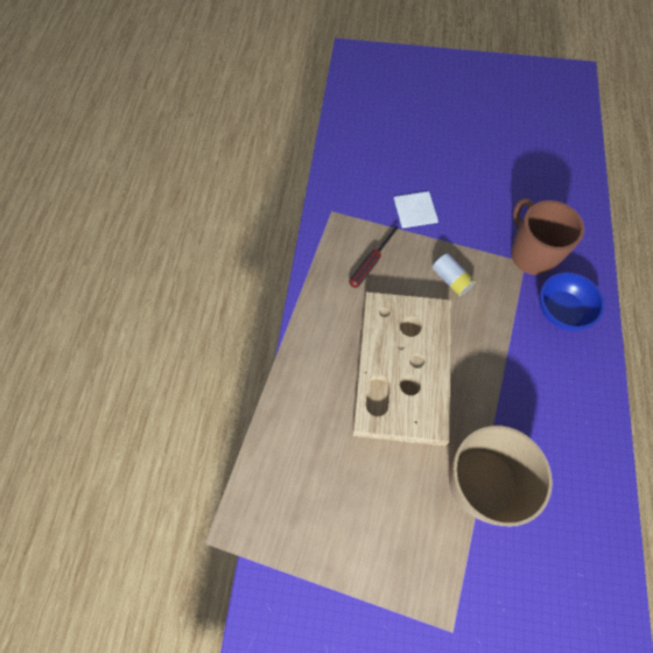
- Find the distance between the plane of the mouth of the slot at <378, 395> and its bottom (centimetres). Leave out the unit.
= 2.0
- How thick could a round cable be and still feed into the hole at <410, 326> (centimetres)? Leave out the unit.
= 3.3
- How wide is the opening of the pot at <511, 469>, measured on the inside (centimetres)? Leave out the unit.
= 10.9
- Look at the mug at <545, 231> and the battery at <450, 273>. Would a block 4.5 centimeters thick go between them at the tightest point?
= yes
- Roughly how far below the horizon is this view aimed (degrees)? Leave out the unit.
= 67
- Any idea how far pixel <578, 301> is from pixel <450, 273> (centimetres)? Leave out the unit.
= 20.3
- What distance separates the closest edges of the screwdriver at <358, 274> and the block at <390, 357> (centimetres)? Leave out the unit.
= 2.2
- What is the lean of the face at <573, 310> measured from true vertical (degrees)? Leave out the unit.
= 90
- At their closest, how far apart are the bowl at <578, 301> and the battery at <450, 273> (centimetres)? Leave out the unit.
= 9.5
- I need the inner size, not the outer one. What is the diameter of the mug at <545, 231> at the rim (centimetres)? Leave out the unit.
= 7.6
